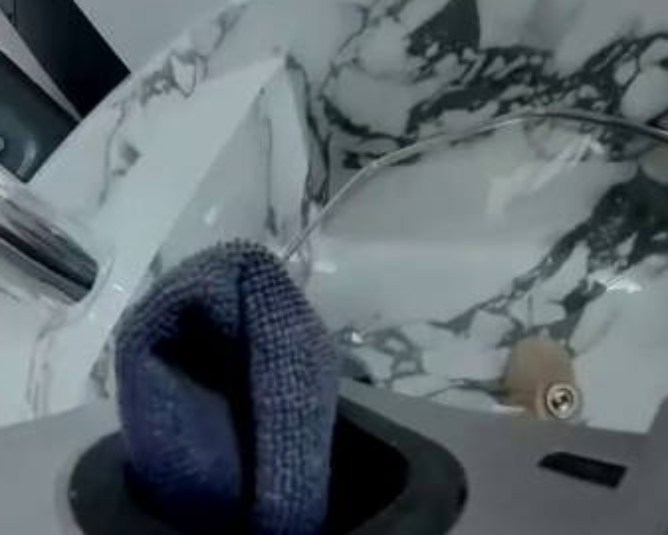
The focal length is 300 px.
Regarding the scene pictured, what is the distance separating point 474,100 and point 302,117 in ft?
0.397

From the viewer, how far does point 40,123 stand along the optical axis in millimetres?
285

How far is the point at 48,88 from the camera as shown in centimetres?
45.3

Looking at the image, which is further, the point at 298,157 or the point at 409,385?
the point at 298,157

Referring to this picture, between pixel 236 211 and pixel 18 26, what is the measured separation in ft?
2.646

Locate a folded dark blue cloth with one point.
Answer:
(221, 359)

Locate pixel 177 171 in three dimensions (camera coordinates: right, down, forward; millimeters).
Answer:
(-78, -48, 131)

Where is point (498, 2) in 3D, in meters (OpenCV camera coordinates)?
(0.100, -0.138, 0.124)

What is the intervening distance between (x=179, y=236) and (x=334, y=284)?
131 millimetres

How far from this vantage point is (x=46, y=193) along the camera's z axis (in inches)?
4.48

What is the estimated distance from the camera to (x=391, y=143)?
240 millimetres

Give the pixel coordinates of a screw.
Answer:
(563,401)

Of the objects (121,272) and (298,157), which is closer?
(121,272)

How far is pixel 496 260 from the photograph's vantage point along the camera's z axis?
0.194 m

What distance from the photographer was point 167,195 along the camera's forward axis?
12.3 cm

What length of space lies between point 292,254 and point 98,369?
5.49 inches

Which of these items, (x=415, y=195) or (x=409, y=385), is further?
(x=415, y=195)

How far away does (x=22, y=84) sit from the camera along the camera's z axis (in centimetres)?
25.3

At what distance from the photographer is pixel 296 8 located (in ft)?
0.489
